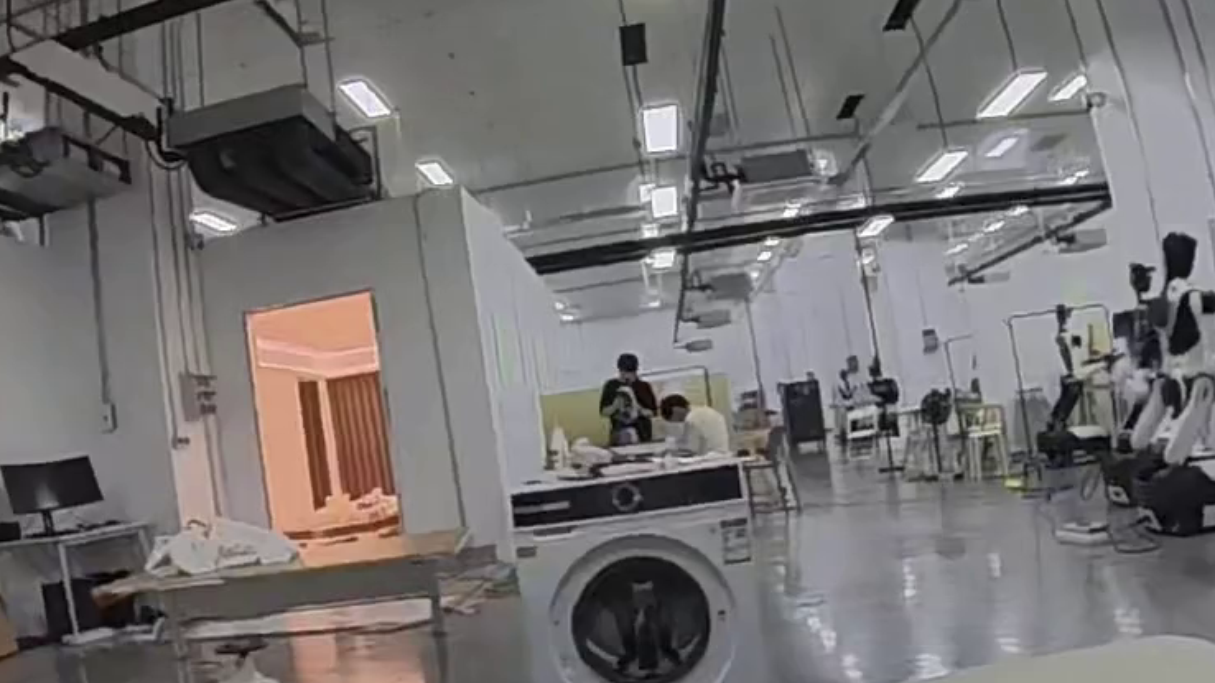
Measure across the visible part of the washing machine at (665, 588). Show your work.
True size ≈ 58.0 cm
Edge pixels: (526, 610), (754, 575)
Size in pixels = √((754 − 526)² + (610 − 575)²) = 231 px
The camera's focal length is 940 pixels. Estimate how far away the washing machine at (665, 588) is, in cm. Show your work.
Distance from the camera = focal length × true size / size in pixels = 940 × 58.0 / 231 = 236.0 cm
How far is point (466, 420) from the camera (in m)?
7.42
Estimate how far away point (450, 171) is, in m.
9.58
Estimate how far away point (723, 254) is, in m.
8.75
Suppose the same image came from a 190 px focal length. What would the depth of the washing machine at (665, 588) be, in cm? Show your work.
Distance from the camera = focal length × true size / size in pixels = 190 × 58.0 / 231 = 47.7 cm
